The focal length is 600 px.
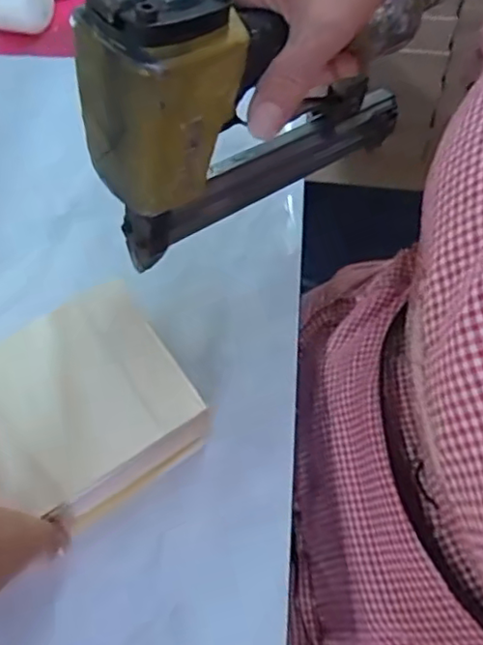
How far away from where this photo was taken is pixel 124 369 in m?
0.335

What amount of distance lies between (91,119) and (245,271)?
0.688ft

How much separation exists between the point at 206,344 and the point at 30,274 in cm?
14.2

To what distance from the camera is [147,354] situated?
13.38 inches

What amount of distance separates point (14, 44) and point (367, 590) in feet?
1.912

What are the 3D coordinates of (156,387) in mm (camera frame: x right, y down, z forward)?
(-47, 34, 333)

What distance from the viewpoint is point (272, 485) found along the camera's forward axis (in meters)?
0.372

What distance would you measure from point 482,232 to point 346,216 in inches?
24.42

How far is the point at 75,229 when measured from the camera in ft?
1.486

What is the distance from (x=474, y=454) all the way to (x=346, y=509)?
0.670 feet

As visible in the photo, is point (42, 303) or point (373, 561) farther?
point (42, 303)

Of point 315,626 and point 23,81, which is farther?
point 23,81

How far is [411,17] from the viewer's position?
312mm

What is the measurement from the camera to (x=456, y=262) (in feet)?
0.731

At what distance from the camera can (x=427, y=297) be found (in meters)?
0.236

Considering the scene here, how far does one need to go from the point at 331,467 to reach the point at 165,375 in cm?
13.8

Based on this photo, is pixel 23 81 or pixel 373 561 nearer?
pixel 373 561

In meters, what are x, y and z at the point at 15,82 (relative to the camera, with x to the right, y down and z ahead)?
(-0.221, -0.235, 0.542)

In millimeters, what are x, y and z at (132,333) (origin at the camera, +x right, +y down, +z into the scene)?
(-62, 5, 343)

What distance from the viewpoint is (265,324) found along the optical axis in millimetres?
431

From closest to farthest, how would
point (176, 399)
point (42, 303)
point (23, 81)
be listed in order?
point (176, 399) → point (42, 303) → point (23, 81)

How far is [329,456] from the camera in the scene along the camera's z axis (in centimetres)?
41.7

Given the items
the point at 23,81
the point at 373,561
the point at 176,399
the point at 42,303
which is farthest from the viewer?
the point at 23,81
